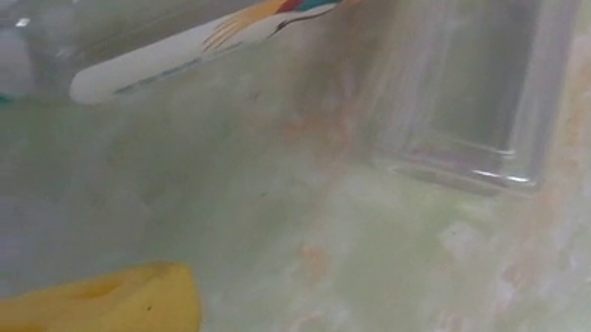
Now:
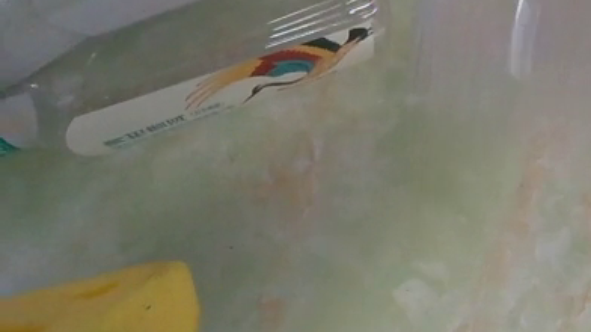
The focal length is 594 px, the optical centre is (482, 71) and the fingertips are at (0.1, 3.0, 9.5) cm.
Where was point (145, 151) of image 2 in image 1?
[158, 91]
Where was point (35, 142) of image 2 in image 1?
[33, 88]
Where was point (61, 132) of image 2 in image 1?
[63, 86]
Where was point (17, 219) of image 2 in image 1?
[26, 174]
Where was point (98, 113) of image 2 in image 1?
[105, 66]
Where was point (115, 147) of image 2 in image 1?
[125, 93]
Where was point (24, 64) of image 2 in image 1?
out of view
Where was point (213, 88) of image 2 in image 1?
[233, 29]
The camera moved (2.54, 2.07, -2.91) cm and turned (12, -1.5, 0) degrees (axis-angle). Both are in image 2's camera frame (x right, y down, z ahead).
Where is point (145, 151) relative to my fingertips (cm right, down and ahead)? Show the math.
Match in image 1: (158, 91)
Lens distortion: small
With the camera's turn undone = (158, 91) rotated by (-12, 1.5, 0) degrees = (169, 217)
Shift in y = 217 - 151 = 66 px
Pixels from centre = 217 - 71 = 146 px
Depth = (focal length * move down - pixels from centre * move ahead) / shift = (594 * 2.07 - 146 * (-2.91)) / 66 = (1229.58 - (-424.86)) / 66 = 1654.44 / 66 = 25.1 cm
Right of the camera = (x - centre x) * depth / focal length = (145 - 482) * 25.1 / 594 = -14.2 cm
Down from the camera = (y - centre y) * depth / focal length = (151 - 71) * 25.1 / 594 = 3.4 cm
Offset = (right, down, depth) - fingertips = (-14.2, 3.4, 25.1) - (0.1, 3.0, 9.5) = (-14.3, 0.4, 15.6) cm
Is that point where the fingertips would close? no
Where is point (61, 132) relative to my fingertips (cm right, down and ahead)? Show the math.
Match in image 1: (63, 86)
Lens distortion: small
With the camera's turn undone = (63, 86) rotated by (-12, 1.5, 0) degrees = (75, 212)
Shift in y = 212 - 132 = 80 px
Pixels from centre = 212 - 71 = 141 px
Depth = (focal length * move down - pixels from centre * move ahead) / shift = (594 * 2.07 - 141 * (-2.91)) / 80 = (1229.58 - (-410.31)) / 80 = 1639.89 / 80 = 20.5 cm
Right of the camera ≈ -14.7 cm
Down from the camera ≈ 2.1 cm
Offset = (right, down, depth) - fingertips = (-14.7, 2.1, 20.5) - (0.1, 3.0, 9.5) = (-14.8, -0.9, 11.0) cm
Is that point where the fingertips would close? no
